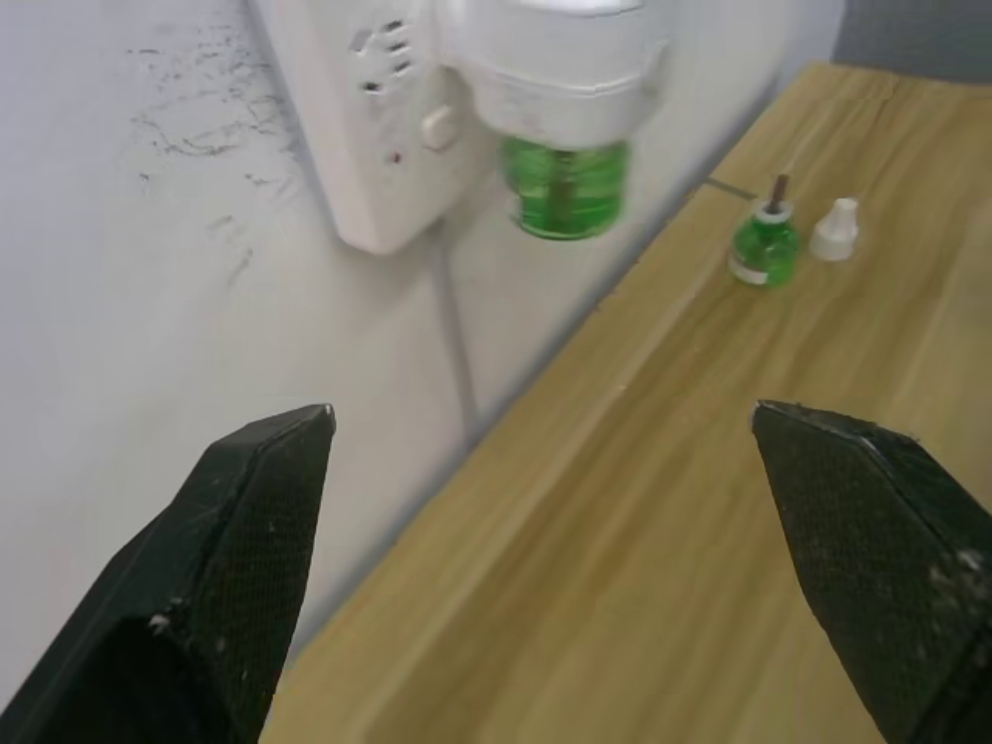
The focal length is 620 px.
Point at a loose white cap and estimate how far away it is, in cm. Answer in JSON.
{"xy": [837, 231], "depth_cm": 40.9}
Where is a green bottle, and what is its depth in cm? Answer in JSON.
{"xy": [566, 186], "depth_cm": 20.2}
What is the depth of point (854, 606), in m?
0.075
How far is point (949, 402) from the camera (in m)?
0.335
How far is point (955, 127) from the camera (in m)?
0.478
